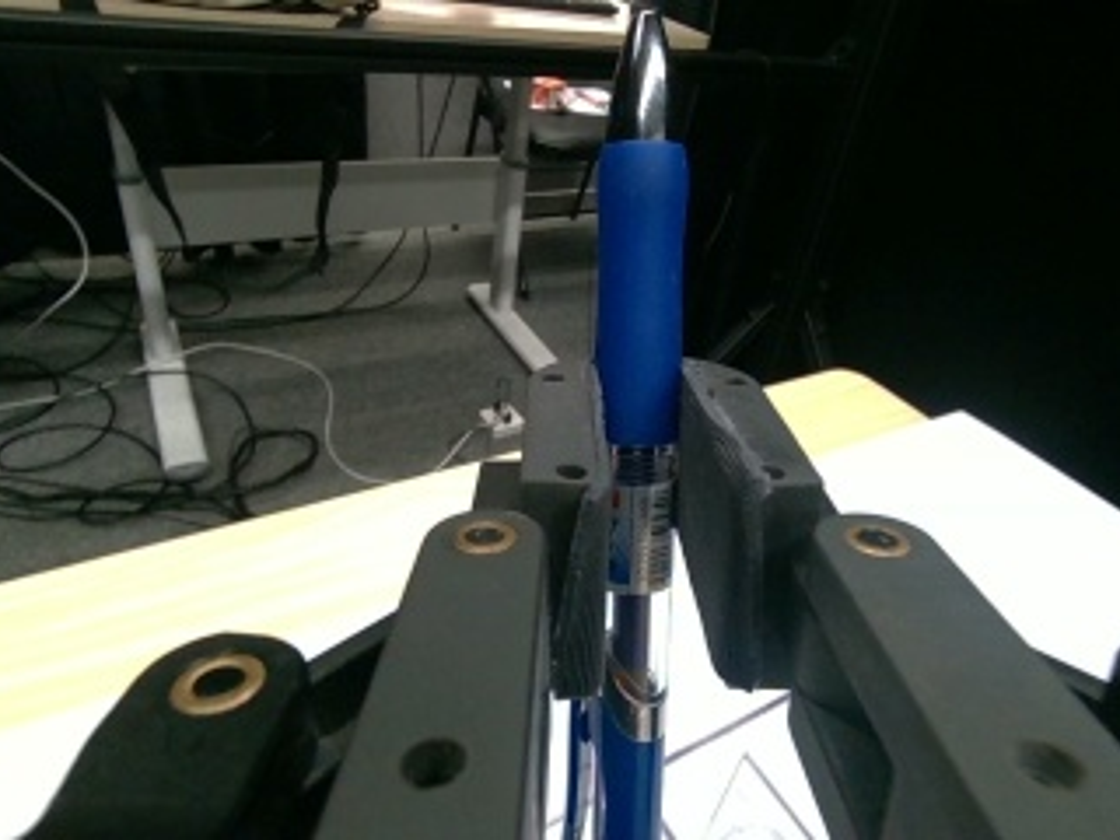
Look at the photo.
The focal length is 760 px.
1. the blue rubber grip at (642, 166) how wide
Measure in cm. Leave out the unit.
1.1
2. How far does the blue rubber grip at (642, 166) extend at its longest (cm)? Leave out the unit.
3.9
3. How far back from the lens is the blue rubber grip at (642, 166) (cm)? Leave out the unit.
9.8
